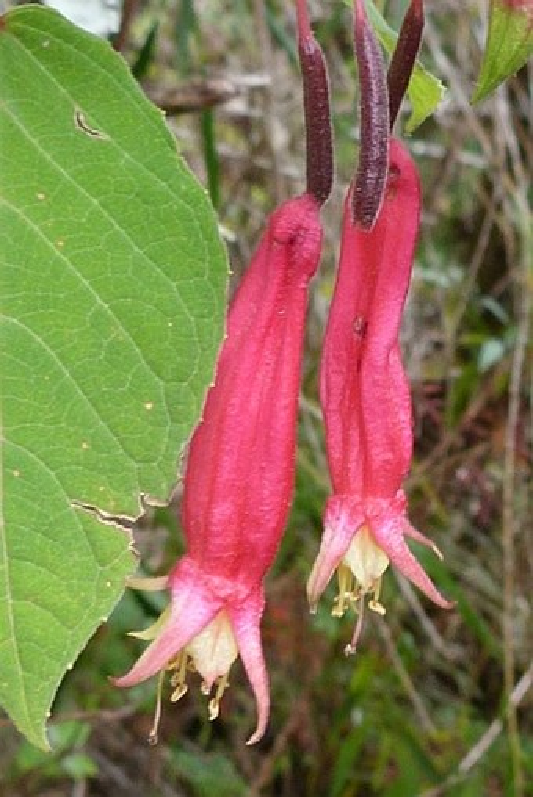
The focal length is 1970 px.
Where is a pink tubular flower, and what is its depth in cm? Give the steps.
Position in the image: (242, 472)
Endpoints: (213, 716), (293, 199)
Size in pixels = sqrt((293 - 213)**2 + (716 - 199)**2) = 523 px
Real size ~ 5.5 cm
Distance = focal length * real size / size in pixels = 1970 * 5.5 / 523 = 20.7 cm
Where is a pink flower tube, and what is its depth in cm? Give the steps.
Position in the image: (369, 403)
Endpoints: (355, 647), (392, 140)
Size in pixels = sqrt((392 - 355)**2 + (647 - 140)**2) = 508 px
Real size ~ 5.5 cm
Distance = focal length * real size / size in pixels = 1970 * 5.5 / 508 = 21.3 cm
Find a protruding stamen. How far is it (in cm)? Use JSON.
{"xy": [157, 711], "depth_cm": 21.4}
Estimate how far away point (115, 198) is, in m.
0.192
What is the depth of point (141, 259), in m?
0.190
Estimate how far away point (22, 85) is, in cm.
19.6
